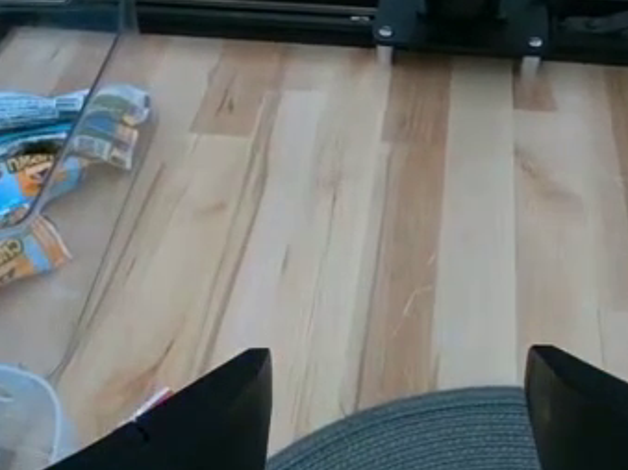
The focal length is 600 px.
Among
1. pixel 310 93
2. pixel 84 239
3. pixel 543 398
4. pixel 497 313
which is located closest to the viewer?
pixel 543 398

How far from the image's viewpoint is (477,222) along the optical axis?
0.354 meters

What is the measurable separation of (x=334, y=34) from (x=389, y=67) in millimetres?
52

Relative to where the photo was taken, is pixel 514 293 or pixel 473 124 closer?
pixel 514 293

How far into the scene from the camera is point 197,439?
6.9 cm

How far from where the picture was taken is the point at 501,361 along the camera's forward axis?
0.299 meters

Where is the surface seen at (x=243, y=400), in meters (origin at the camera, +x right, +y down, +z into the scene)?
(-0.010, 0.024, 0.085)

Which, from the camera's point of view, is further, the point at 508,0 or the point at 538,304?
the point at 508,0

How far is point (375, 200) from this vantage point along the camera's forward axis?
37.0 centimetres

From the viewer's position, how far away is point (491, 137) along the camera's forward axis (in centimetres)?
39.6

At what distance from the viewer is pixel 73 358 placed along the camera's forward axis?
0.319 meters

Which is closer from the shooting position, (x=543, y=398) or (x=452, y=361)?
(x=543, y=398)

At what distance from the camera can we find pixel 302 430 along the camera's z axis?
0.285 m

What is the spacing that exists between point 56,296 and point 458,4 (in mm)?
325

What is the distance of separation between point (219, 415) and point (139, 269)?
0.289 meters

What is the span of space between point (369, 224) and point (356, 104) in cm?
10.8

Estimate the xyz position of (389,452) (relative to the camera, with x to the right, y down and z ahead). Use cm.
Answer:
(3.6, 10.2, 27.4)

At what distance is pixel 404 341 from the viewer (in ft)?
1.017

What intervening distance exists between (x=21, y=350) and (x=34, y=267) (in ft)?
0.161

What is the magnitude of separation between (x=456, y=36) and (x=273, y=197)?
177 millimetres

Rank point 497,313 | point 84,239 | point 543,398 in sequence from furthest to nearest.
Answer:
point 84,239, point 497,313, point 543,398

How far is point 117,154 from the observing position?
39.3 centimetres

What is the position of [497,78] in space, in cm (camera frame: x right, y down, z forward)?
(13.3, -11.3, 43.2)
